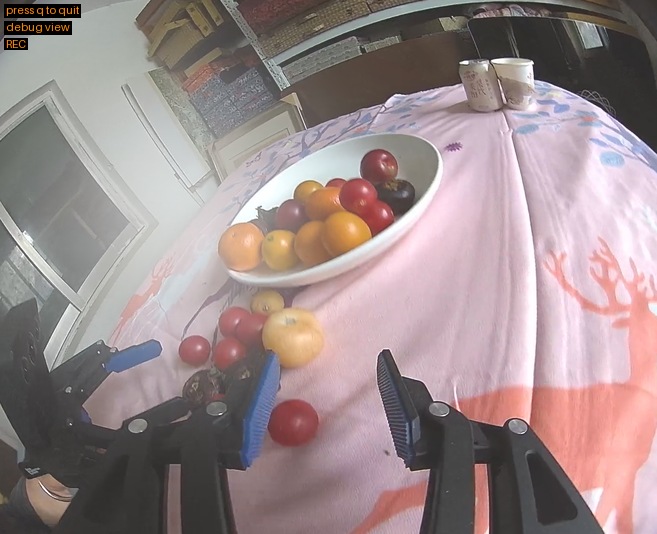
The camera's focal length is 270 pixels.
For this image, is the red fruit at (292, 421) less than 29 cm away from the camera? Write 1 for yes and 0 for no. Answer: 1
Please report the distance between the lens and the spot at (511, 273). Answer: 15.3 cm
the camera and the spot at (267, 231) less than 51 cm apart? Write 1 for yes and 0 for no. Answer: 1
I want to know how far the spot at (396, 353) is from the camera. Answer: 15.7 cm
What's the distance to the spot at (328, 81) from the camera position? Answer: 108.0 cm
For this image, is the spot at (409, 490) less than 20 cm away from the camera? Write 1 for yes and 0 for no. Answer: 1
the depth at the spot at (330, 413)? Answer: 14.6 cm
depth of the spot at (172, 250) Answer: 50.6 cm
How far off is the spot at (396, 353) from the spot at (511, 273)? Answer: 9.4 cm
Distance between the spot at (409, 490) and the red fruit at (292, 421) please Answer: 7.2 cm
